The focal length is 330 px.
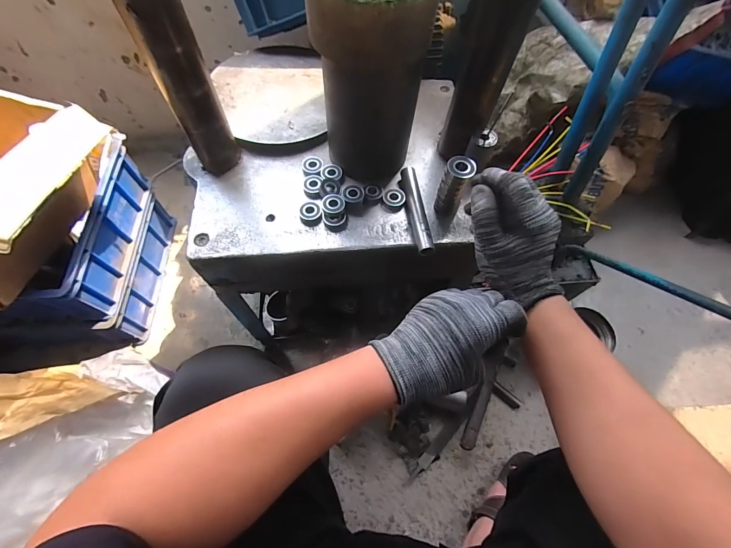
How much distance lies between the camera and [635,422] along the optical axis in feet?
0.898

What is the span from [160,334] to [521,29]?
95.0 cm

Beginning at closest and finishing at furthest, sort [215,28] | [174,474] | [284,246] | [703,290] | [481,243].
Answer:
[174,474] → [481,243] → [284,246] → [215,28] → [703,290]

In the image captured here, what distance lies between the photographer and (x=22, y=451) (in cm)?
57.8

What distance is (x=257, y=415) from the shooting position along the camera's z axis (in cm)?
27.5

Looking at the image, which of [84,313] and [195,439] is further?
[84,313]

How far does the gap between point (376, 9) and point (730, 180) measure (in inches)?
50.48

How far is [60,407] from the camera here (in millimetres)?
622

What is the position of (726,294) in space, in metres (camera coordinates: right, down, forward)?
(1.054, 0.059, 0.978)

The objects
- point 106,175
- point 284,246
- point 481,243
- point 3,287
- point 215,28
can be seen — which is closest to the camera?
point 481,243

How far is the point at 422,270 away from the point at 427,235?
1.135 ft

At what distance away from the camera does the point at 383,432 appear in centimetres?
77.5

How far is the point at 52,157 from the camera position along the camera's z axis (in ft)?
1.727

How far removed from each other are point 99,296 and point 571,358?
0.841 metres

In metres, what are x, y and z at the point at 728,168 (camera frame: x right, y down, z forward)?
(1.091, -0.317, 1.006)

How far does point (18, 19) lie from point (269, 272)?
0.906m

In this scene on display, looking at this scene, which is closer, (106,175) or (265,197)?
(265,197)

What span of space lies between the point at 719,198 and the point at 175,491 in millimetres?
1519

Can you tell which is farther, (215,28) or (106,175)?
(215,28)

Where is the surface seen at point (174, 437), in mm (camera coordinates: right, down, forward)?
(-149, 128, 260)

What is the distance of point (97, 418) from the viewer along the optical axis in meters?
0.719

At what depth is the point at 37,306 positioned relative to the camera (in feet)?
2.245

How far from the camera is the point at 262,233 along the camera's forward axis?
0.493m
